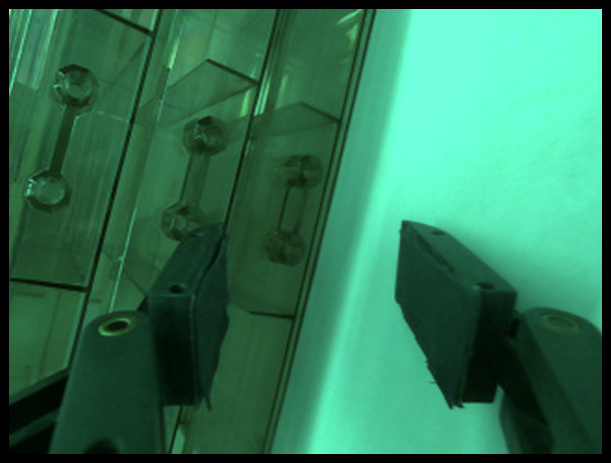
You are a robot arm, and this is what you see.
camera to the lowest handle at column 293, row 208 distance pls 136 mm
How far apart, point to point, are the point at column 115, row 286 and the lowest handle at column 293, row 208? 61 mm
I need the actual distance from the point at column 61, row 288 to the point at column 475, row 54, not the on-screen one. 126 mm
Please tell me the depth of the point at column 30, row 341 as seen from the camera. 96 mm
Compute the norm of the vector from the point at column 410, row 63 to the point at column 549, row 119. 50 mm
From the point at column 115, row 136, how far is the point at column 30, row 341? 57 mm
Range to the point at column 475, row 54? 111 mm
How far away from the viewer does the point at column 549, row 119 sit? 93 mm
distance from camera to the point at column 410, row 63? 129 mm
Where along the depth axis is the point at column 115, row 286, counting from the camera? 107 mm
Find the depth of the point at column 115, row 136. 101 mm
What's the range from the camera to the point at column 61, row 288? 99 mm
